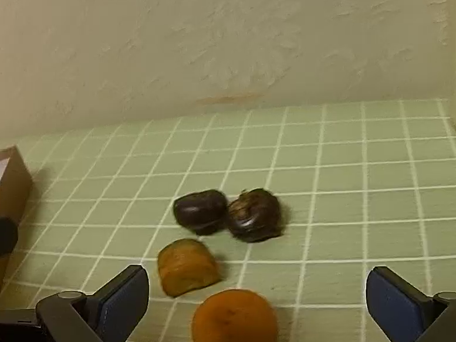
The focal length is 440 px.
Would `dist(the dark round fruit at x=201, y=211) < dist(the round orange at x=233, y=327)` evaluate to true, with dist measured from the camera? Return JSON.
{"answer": "no"}
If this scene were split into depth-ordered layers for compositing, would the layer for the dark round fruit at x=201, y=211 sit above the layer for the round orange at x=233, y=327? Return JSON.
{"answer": "no"}
